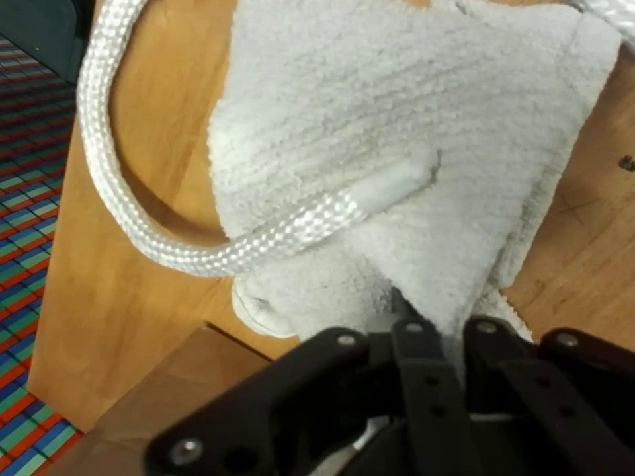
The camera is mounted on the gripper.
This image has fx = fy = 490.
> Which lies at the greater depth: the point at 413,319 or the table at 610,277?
The table at 610,277
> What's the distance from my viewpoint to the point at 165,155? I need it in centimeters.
24.2 cm
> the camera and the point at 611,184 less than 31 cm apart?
Yes
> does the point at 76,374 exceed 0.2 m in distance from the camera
Yes
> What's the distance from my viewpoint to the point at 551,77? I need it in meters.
0.138 m
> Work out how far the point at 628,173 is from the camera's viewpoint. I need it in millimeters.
166 mm
